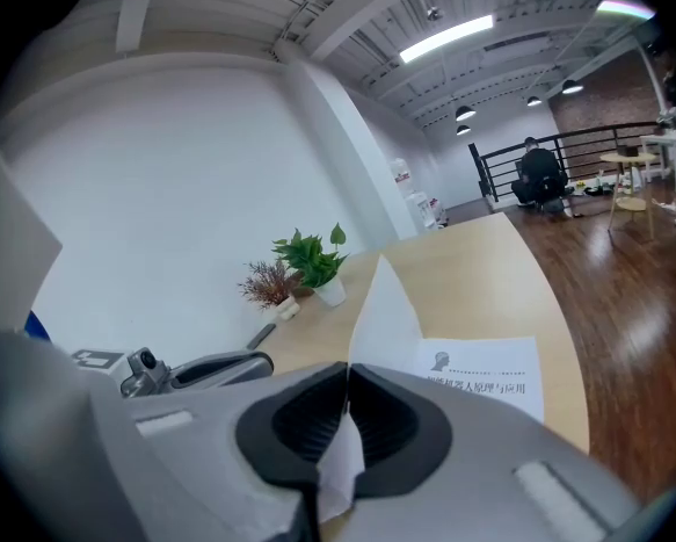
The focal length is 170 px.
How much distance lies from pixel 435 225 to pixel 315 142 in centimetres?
170.3

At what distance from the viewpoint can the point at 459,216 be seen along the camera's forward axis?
10.258 feet

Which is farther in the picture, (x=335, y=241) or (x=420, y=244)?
(x=420, y=244)

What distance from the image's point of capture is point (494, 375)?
0.15 m

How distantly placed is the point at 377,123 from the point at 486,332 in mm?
3383

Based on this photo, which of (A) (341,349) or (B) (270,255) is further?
(B) (270,255)

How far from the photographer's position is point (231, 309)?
2.434 ft

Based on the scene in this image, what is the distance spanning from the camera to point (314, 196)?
122.9 centimetres

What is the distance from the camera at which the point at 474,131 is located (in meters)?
3.12

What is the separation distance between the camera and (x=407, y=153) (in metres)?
2.98

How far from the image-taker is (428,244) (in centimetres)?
67.1

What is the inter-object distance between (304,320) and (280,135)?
1.30 meters

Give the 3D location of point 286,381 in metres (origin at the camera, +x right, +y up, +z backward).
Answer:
(-0.027, -0.056, -0.079)

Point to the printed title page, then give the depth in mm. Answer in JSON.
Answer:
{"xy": [488, 375], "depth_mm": 157}

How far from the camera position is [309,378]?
85 mm

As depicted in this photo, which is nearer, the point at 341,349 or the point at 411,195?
the point at 341,349

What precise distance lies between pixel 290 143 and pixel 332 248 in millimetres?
869

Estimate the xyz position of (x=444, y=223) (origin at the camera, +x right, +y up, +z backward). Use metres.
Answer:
(2.013, 0.923, -2.922)
